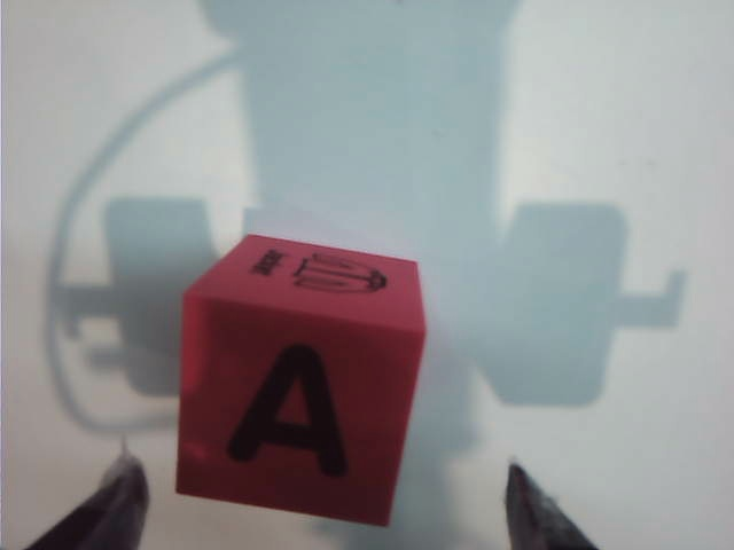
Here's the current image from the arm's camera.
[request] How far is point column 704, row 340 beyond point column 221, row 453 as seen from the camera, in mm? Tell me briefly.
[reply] Point column 704, row 340 sits 42 millimeters further back.
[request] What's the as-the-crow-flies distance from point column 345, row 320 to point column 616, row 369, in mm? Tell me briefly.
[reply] About 102 millimeters.
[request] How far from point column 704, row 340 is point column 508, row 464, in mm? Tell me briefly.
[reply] It comes to 73 millimeters.
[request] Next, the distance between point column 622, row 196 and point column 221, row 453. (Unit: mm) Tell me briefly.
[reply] Just about 125 millimeters.
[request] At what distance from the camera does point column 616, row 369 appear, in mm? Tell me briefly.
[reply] Estimated at 164 millimeters.
